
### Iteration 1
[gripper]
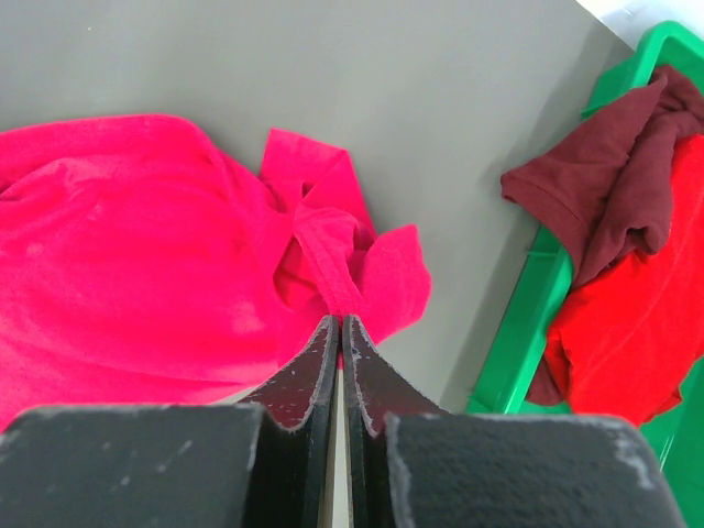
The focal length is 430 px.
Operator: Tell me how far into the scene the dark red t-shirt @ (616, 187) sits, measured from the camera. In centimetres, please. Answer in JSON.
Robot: {"answer_cm": 28}

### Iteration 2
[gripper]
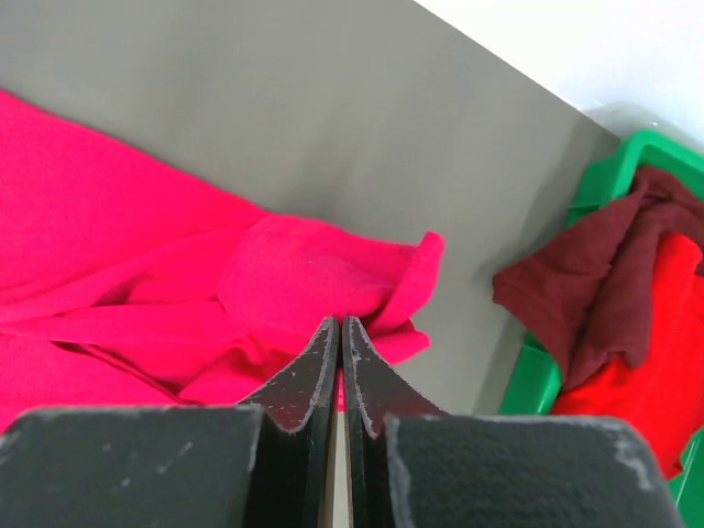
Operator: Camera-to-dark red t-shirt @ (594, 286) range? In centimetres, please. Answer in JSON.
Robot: {"answer_cm": 31}

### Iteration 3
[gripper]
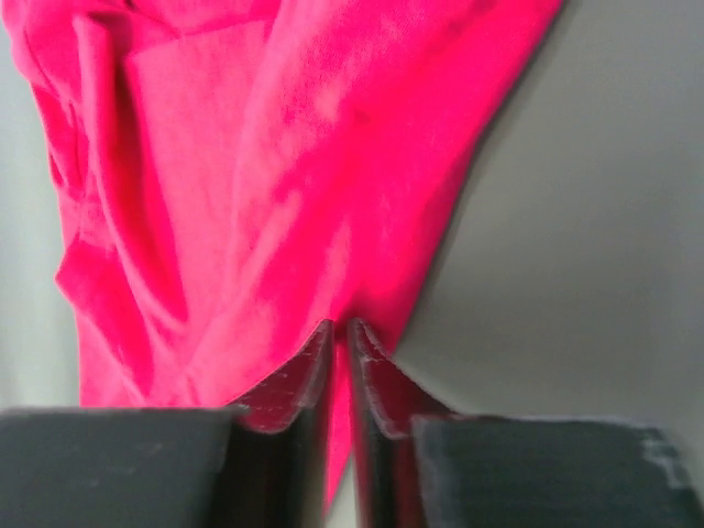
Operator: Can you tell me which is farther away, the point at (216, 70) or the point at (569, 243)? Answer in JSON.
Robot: {"answer": "point at (216, 70)"}
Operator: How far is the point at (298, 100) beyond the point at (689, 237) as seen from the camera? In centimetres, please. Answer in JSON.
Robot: {"answer_cm": 3}
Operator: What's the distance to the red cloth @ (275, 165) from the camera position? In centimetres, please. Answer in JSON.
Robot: {"answer_cm": 14}
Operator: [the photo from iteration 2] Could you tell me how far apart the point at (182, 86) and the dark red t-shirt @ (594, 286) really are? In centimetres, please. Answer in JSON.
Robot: {"answer_cm": 33}
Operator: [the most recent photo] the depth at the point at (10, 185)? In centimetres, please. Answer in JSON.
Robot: {"answer_cm": 30}
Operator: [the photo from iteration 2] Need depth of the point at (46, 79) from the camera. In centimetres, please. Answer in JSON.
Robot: {"answer_cm": 29}
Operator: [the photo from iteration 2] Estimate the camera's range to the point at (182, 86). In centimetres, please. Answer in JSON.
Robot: {"answer_cm": 31}
